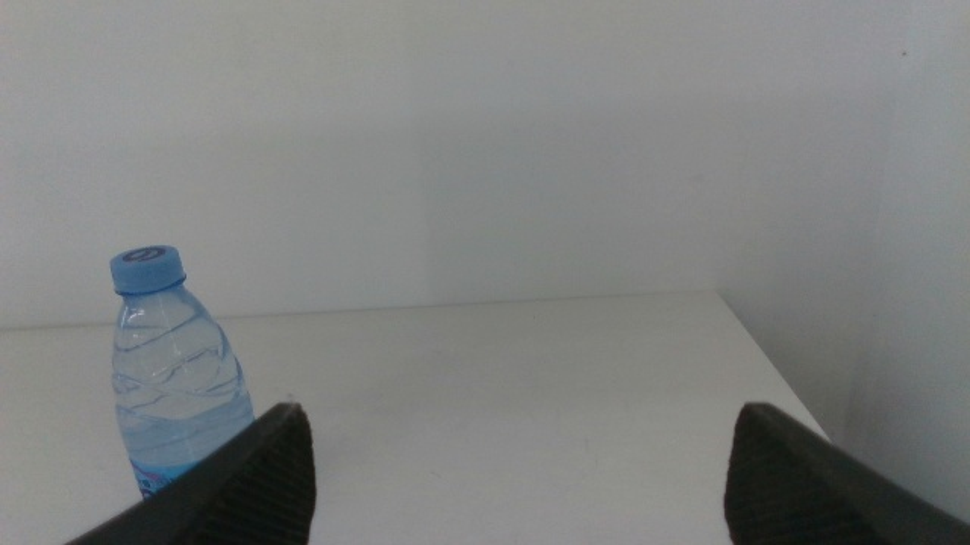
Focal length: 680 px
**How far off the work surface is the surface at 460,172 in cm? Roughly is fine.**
13

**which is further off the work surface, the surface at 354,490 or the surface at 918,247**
surface at 918,247

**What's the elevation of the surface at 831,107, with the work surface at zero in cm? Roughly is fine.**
17

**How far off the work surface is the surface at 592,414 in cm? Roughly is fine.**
0

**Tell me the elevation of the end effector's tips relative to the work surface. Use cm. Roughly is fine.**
19

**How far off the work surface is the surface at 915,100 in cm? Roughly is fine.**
17

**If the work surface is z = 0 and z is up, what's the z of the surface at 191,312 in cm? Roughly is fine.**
13

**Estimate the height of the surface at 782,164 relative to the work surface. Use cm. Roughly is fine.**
12

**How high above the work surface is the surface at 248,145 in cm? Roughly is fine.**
17

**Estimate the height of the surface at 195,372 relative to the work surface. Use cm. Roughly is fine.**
10

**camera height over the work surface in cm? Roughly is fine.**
26

